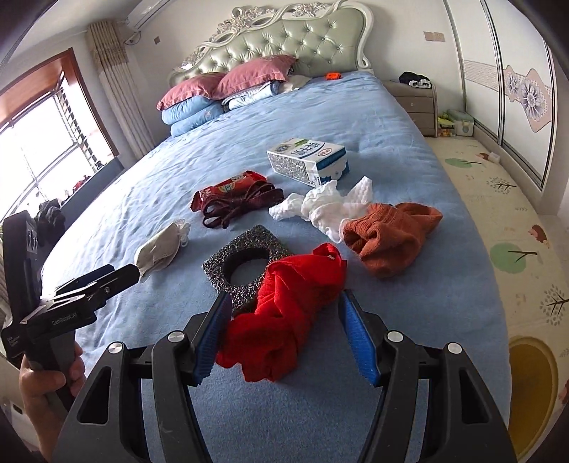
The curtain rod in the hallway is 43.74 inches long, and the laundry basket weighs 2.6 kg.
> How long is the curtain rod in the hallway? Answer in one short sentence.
The curtain rod in the hallway is 43.74 inches long.
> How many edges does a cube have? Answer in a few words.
Twelve edges
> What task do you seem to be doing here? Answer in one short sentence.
I seem to be picking up or clearing items scattered on a bed.
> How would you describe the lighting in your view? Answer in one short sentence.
The room is brightly lit, with daylight coming in through a window on the left.
> Tell me how far it is between the scrunched white tissue @ 324,207 and the crumpled bright red cloth @ 288,317. Measure in mm. Number only.
102
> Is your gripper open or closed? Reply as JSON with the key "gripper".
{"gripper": "open"}
